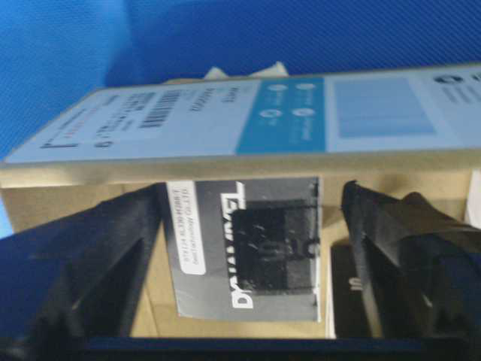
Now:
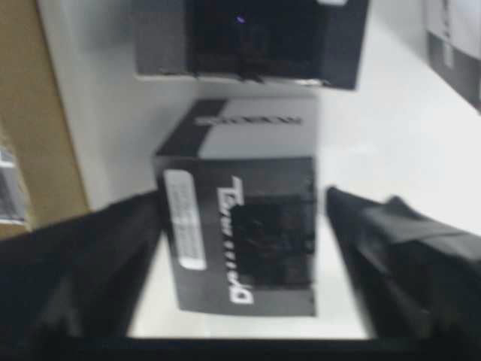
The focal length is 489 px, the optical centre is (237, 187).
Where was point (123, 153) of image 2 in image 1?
out of view
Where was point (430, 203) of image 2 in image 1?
out of view
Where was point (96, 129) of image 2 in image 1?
out of view
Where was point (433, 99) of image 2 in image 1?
out of view
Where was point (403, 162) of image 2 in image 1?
out of view
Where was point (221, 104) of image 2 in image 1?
out of view
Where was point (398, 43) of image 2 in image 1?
out of view
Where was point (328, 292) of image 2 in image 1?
out of view
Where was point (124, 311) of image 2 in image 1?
on the gripper
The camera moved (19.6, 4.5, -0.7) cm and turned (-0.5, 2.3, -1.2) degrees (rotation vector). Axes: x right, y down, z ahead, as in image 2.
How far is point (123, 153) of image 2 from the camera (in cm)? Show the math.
Same point in image 1: out of view, so can't triangulate
Depth by eye ≈ 19.0 cm
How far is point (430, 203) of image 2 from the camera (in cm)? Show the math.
Same point in image 1: out of view, so can't triangulate
Depth by eye ≈ 19.6 cm
